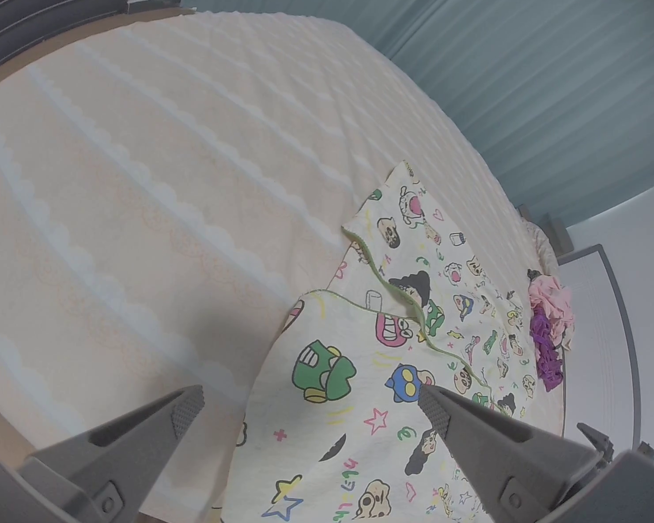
- further back: the spot at pixel (416,184) or the spot at pixel (203,323): The spot at pixel (416,184)
- the spot at pixel (398,167) vs the spot at pixel (115,168) farther: The spot at pixel (398,167)
- the spot at pixel (115,168)–the spot at pixel (427,354) distance: 338 millimeters
- depth margin the spot at pixel (327,302) over the spot at pixel (140,259): 59 millimeters
- the spot at pixel (427,354) depth (from camera): 227 millimeters
